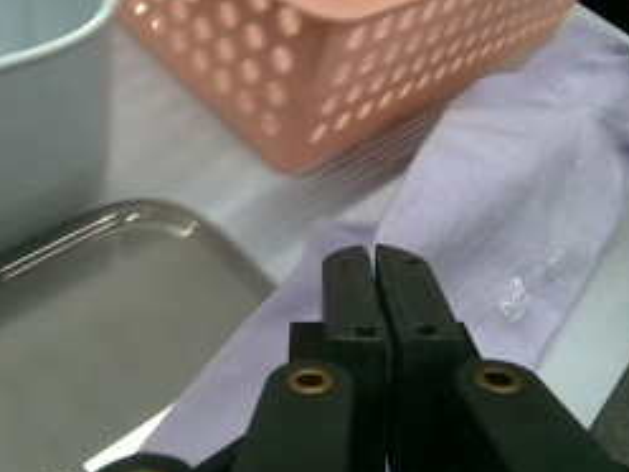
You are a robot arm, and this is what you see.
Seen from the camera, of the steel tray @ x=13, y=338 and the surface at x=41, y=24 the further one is the surface at x=41, y=24.
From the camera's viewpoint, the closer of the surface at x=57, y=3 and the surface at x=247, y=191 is the surface at x=57, y=3.
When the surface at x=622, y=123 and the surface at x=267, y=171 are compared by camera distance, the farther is the surface at x=267, y=171.
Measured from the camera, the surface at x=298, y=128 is 215 millimetres away.
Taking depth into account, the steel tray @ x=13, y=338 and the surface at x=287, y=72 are 127 millimetres apart.
